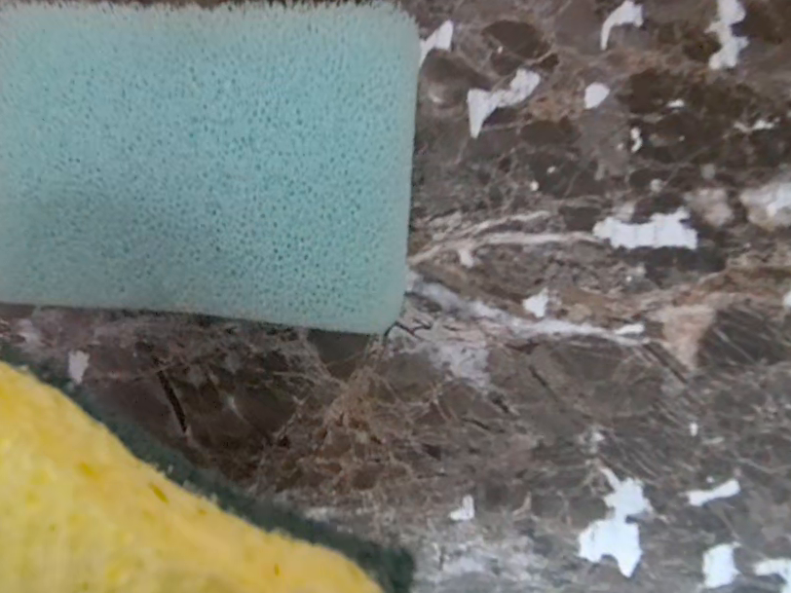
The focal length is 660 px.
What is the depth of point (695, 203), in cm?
16.1
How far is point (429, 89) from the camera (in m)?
0.173
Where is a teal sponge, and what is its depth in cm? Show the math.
Pixel: (188, 146)
Opposite edges: (180, 311), (203, 10)
Span in pixels = sqrt((203 - 180)**2 + (311 - 10)**2) = 302 px
Actual span ~ 6.8 cm
Distance from the camera = focal length * actual span / span in pixels = 660 * 6.8 / 302 = 14.9 cm
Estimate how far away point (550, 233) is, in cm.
16.6
